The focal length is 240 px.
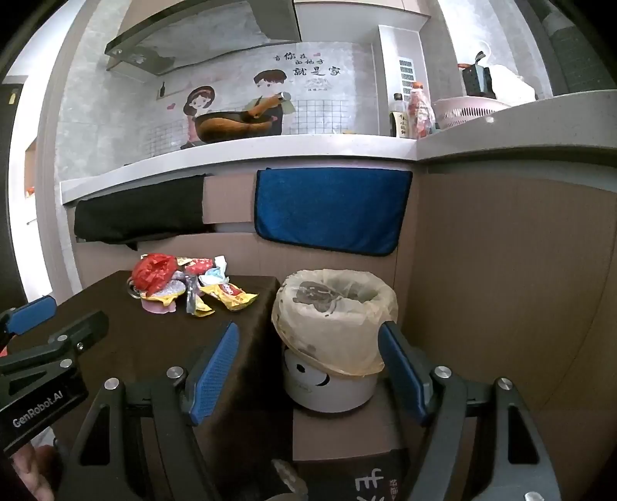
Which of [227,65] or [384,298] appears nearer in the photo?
[384,298]

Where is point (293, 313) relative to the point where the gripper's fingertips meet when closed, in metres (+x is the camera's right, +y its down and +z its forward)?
(-0.025, 0.054, 0.275)

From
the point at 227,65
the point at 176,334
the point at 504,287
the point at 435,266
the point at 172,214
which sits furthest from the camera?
the point at 227,65

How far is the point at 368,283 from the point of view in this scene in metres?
0.52

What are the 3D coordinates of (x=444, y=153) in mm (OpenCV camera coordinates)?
(253, -199, 351)

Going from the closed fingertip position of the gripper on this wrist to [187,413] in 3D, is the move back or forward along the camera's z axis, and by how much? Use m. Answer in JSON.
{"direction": "back", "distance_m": 0.074}

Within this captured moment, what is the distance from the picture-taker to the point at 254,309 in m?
0.45

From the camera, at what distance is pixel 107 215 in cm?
57.2

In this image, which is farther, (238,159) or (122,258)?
(122,258)

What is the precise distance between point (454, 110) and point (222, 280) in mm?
688

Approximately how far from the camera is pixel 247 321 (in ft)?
1.34

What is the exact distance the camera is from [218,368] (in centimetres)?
8.4

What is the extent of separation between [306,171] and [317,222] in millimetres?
125

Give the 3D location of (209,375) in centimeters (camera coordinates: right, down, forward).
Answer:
(-3.6, 4.2, 7.5)

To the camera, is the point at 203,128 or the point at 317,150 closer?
the point at 317,150

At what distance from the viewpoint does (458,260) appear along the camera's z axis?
36.9 centimetres

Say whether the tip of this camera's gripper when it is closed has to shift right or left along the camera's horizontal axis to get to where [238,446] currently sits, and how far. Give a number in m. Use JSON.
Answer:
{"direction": "left", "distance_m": 0.085}

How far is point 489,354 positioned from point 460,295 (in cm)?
12.9

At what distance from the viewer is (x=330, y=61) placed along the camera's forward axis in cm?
85.5

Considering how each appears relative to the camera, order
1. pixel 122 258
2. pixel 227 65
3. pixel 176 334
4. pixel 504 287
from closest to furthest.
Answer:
1. pixel 504 287
2. pixel 176 334
3. pixel 122 258
4. pixel 227 65

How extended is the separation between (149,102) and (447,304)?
1.68m

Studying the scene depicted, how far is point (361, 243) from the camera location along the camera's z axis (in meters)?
0.57

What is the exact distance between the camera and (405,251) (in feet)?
1.89

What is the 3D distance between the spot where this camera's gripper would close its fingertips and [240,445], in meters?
0.23

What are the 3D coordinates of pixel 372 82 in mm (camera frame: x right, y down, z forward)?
(317, -869, 878)

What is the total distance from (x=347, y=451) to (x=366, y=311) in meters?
0.31

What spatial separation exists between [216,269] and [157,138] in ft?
3.50
